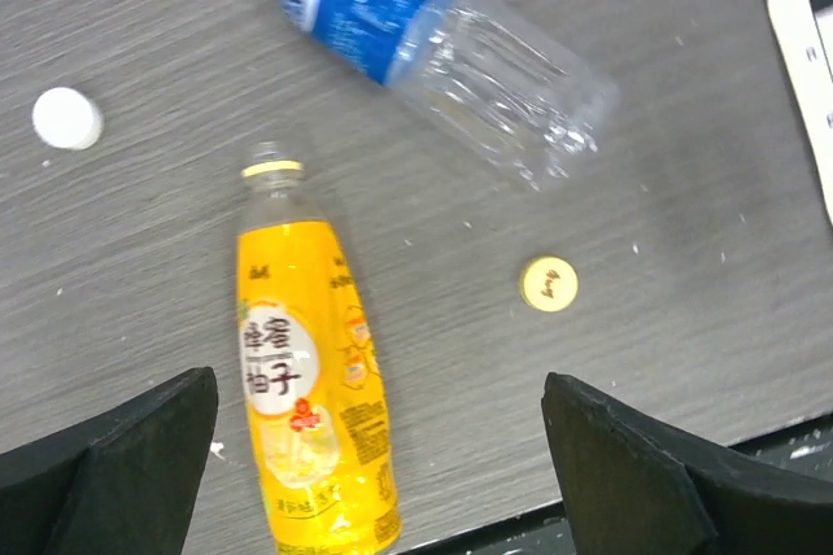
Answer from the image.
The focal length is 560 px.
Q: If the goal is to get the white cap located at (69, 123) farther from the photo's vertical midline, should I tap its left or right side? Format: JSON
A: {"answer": "right"}
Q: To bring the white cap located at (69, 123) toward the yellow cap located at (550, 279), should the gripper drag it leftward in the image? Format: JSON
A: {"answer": "no"}
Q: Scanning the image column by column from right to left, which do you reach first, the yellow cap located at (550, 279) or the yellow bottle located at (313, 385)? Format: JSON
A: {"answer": "the yellow cap"}
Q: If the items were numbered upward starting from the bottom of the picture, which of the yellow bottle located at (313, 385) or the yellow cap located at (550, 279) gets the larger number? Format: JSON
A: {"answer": "the yellow cap"}
